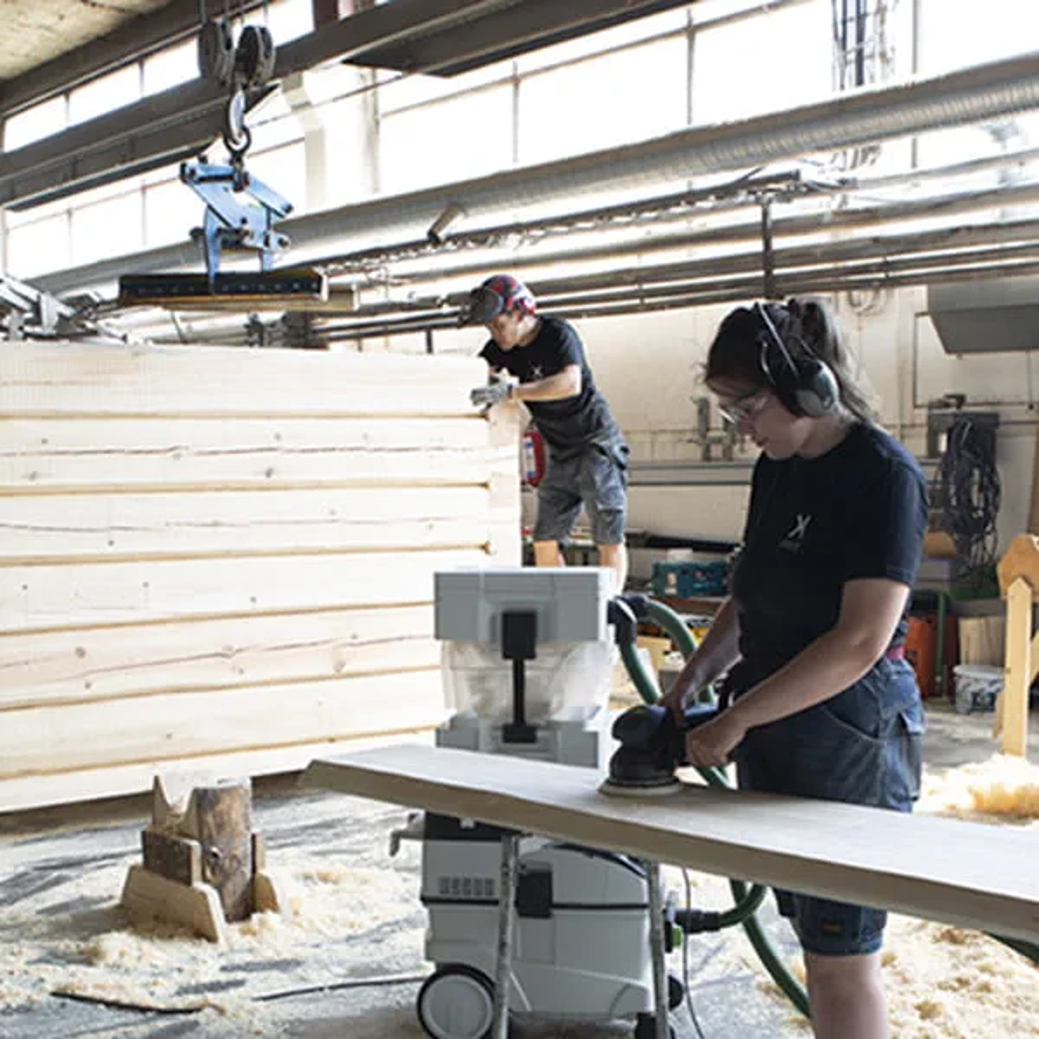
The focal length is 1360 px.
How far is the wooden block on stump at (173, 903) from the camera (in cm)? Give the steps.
Edges: (121, 894), (225, 920)
Real size: about 30.7 cm
Size in the image = sqrt((225 - 121)^2 + (920 - 894)^2) = 107 px
Depth = focal length * real size / size in the image = 1360 * 30.7 / 107 = 390.2 cm
